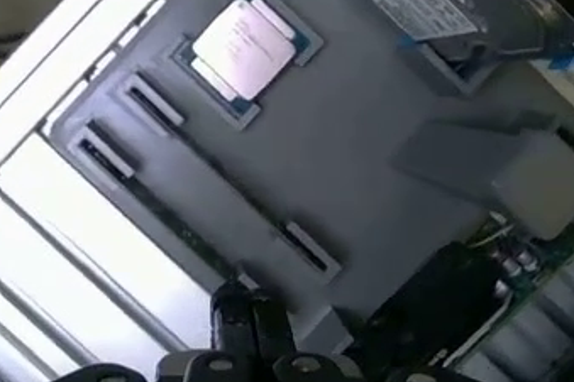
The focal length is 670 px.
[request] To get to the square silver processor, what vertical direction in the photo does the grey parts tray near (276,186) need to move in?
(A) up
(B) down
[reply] (A) up
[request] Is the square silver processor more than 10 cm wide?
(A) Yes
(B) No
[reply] (B) No
